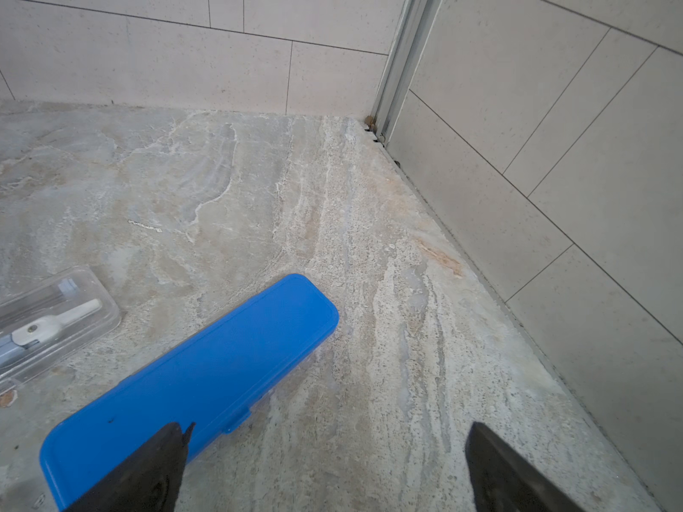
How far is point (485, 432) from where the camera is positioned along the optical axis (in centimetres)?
8.6

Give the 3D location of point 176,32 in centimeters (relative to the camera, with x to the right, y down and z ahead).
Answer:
(-18.9, -23.8, 32.4)

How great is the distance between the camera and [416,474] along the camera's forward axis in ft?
0.53

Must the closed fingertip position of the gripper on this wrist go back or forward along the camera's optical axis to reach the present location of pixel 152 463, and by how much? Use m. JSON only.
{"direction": "back", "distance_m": 0.022}

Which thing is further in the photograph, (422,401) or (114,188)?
(114,188)

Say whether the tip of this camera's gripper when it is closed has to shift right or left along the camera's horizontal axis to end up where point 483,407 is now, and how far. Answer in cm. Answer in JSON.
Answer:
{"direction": "right", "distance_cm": 10.1}

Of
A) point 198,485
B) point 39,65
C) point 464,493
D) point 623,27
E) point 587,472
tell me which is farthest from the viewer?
point 39,65

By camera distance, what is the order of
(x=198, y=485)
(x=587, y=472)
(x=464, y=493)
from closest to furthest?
(x=198, y=485)
(x=464, y=493)
(x=587, y=472)

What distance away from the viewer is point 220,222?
9.61 inches

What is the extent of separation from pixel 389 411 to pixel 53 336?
0.19 meters

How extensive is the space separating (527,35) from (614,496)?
0.35 metres

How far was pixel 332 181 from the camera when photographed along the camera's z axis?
1.066 ft

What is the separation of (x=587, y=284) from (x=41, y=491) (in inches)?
15.32

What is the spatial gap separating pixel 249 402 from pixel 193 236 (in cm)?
13.8

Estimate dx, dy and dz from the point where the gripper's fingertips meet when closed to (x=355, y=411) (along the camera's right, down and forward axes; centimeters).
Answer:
(1.4, 3.5, 8.0)

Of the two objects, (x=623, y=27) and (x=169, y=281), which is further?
(x=623, y=27)

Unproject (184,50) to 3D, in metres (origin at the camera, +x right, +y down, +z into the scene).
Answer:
(-0.187, -0.227, 0.336)

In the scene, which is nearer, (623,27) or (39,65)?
(623,27)

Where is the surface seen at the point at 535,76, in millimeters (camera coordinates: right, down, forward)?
(182, -158, 290)

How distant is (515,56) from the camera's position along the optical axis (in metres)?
0.30

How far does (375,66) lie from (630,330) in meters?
0.41

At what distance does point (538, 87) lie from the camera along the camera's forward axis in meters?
0.29

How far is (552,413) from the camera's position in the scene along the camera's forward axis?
0.684 feet

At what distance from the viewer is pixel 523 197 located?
0.31 m

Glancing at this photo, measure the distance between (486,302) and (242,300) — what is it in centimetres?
20.9

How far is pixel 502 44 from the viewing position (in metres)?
0.32

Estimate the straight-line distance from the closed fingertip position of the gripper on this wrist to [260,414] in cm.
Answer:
8.4
